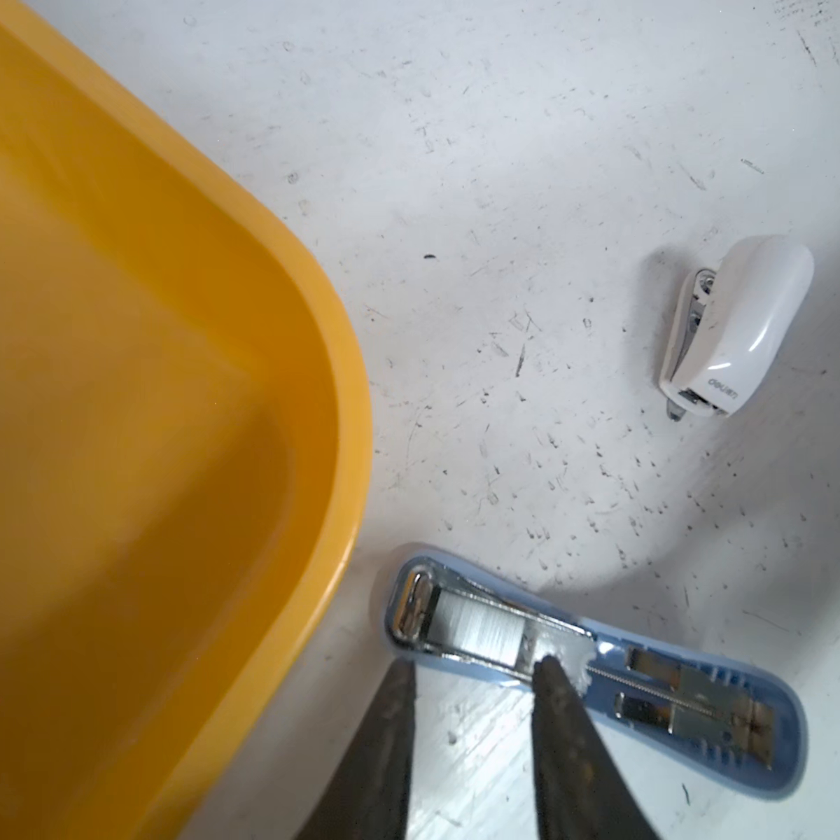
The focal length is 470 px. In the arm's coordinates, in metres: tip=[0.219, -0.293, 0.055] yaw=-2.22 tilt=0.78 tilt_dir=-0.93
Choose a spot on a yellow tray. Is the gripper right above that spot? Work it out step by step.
Yellow tray: pixel (85, 386)
Going straight down, the gripper lands at: (436, 653)
Error right in the image ≈ -0.093 m
Error up in the image ≈ 0.063 m
Image right, in the arm's axes = (cos(yaw), sin(yaw)) = (cos(-2.22), sin(-2.22)) = (-0.605, -0.797)
Image up, in the arm's axes = (-sin(yaw), cos(yaw)) = (0.797, -0.605)
Move = error right * image right + error up * image up = -0.093 * (-0.605, -0.797) + 0.063 * (0.797, -0.605) = (0.106, 0.036) m
New position = tip + move = (0.219, -0.293) + (0.106, 0.036) = (0.325, -0.257) m
Length of the move = sqrt(0.106^2 + 0.036^2) = 0.112 m
Lined up (within 0.02 m)? 0.112 >= 0.02, so no
